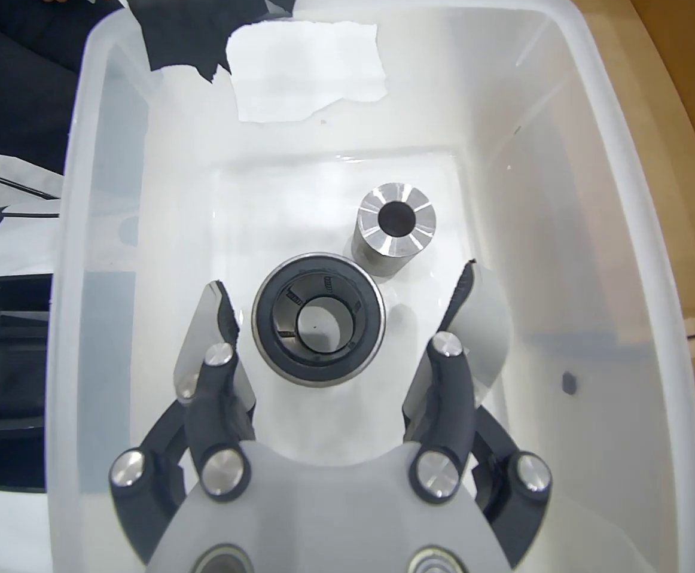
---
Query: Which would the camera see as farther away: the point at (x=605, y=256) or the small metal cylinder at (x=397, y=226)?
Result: the small metal cylinder at (x=397, y=226)
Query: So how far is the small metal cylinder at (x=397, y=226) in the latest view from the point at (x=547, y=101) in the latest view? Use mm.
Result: about 84mm
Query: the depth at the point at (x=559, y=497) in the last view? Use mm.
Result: about 132mm
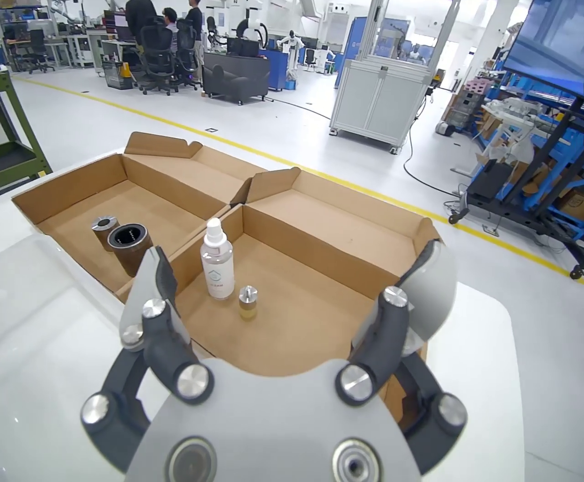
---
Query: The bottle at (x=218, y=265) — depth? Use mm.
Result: about 279mm
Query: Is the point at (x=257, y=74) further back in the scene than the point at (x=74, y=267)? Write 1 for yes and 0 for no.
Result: 1
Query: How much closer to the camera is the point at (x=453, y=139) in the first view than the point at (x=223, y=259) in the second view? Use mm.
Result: 91mm
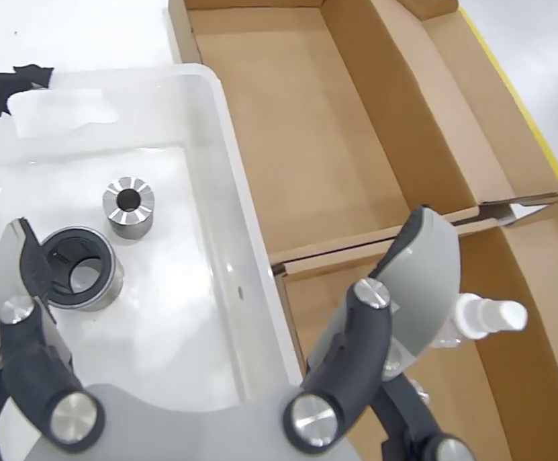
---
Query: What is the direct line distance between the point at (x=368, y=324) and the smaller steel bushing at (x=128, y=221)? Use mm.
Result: about 184mm
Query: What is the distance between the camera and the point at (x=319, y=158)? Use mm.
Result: about 348mm
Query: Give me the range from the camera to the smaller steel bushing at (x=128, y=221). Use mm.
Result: about 215mm
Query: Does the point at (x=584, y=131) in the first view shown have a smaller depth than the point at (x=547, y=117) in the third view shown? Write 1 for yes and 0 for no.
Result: 1
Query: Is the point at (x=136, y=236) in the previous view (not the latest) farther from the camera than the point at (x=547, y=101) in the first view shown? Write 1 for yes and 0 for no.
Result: 1
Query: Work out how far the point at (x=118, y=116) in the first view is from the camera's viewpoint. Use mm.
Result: about 102mm
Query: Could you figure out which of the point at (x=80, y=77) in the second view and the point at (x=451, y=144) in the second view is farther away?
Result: the point at (x=80, y=77) in the second view
